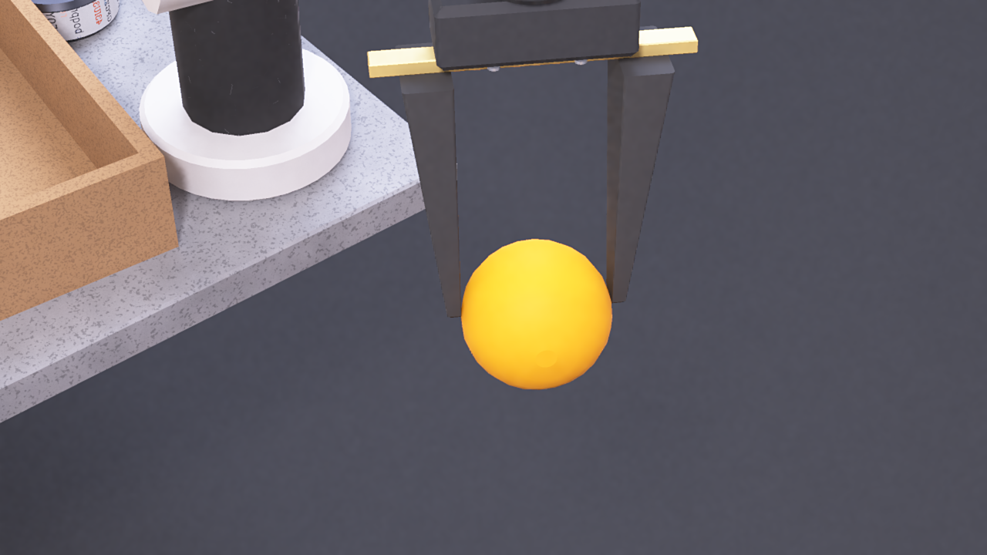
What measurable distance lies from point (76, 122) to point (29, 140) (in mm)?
46

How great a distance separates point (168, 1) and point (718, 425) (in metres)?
1.000

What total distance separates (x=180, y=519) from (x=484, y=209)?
0.591m

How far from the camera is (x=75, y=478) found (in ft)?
5.695

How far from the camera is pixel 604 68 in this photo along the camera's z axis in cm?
228.5

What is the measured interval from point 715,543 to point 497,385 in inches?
12.45

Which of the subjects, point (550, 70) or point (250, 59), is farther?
point (550, 70)

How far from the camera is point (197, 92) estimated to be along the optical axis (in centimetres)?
105.9

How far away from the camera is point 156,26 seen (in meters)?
1.222

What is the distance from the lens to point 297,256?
1.059 meters

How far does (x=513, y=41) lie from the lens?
0.614 metres

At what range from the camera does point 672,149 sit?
2.156 m

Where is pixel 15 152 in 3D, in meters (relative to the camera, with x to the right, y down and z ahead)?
(-0.326, -0.086, 1.107)

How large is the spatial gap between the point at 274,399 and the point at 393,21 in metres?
0.749

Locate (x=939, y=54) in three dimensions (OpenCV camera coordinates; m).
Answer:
(0.639, -0.320, 2.322)

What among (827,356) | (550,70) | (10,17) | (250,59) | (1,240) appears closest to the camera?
(1,240)

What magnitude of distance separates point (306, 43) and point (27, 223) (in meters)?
0.317

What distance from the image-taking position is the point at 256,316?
1.918m

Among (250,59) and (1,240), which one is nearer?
(1,240)

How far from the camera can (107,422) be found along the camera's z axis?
5.885 ft

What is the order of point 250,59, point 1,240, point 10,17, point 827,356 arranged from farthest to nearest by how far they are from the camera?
point 827,356 > point 10,17 > point 250,59 > point 1,240

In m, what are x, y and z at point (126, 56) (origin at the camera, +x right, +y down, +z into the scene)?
(-0.271, -0.163, 1.194)
